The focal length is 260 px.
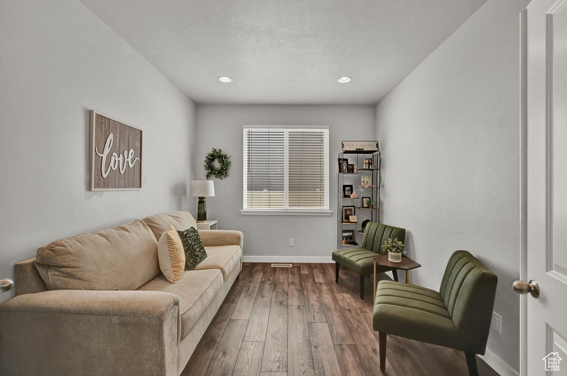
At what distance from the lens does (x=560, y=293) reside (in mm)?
789

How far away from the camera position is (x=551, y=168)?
2.73ft

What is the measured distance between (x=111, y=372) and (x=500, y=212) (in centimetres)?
244

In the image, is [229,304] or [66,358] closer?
[66,358]

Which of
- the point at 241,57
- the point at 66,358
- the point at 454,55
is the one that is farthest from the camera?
the point at 241,57

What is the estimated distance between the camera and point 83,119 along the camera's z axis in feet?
6.30

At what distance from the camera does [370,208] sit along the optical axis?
151 inches

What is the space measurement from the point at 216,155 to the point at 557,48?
3.89 meters

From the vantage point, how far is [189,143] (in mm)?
3953

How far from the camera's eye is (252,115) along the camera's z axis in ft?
13.9

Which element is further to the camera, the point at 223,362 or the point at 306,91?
the point at 306,91

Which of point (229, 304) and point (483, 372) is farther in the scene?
point (229, 304)

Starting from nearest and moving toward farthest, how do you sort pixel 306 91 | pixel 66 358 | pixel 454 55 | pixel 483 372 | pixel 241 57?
pixel 66 358 → pixel 483 372 → pixel 454 55 → pixel 241 57 → pixel 306 91

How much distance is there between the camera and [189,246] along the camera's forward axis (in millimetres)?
2514

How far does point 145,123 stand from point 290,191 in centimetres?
230

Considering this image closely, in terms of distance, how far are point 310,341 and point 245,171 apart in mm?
2750

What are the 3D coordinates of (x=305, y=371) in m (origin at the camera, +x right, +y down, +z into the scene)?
(0.15, 1.24, 1.78)

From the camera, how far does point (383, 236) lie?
328 centimetres

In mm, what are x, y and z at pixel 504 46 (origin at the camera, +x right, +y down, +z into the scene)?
(1408, -906, 1686)

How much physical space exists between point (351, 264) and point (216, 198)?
2341 millimetres

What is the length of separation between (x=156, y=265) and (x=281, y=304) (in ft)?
4.30

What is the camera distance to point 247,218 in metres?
4.25

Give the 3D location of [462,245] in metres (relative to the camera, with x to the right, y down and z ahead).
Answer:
(1.44, 0.47, 2.13)
